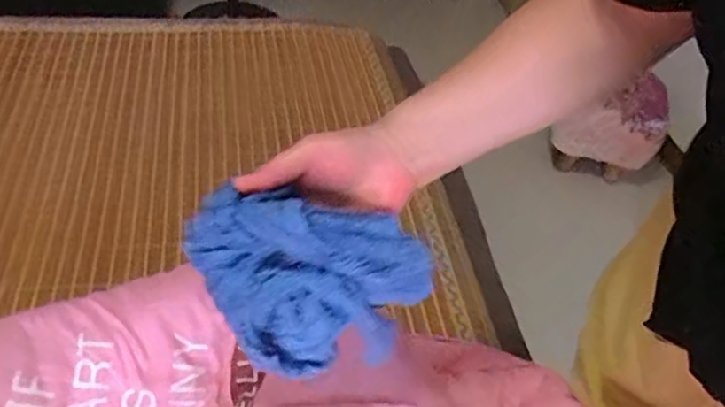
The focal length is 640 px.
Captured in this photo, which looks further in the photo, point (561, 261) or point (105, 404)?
point (561, 261)

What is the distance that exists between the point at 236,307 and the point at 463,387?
34.2cm

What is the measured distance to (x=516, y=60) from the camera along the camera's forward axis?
448mm

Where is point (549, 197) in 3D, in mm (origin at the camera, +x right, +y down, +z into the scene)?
(241, -8, 822)

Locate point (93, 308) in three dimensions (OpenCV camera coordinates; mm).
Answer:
(-278, 108, 651)

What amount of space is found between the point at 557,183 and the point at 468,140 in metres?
0.40

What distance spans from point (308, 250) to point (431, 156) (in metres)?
0.12

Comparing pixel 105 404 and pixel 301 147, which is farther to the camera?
pixel 105 404

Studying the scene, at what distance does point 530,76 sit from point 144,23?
1080 mm

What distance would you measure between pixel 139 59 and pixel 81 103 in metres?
0.17

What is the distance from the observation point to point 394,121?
1.519ft

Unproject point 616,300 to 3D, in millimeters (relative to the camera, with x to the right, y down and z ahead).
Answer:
(230, 88, 582)

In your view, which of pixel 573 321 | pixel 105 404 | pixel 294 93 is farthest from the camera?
pixel 294 93

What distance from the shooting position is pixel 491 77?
0.45 m

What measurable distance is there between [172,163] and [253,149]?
0.445ft

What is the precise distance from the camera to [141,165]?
0.99 m

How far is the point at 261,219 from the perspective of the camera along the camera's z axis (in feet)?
1.36

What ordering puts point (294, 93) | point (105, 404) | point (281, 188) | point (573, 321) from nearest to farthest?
1. point (281, 188)
2. point (105, 404)
3. point (573, 321)
4. point (294, 93)

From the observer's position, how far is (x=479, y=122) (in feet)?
1.50

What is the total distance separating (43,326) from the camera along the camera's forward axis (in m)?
0.63

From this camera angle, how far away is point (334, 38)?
50.16 inches

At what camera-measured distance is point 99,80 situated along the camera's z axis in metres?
1.13

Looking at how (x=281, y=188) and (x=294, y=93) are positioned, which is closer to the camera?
(x=281, y=188)
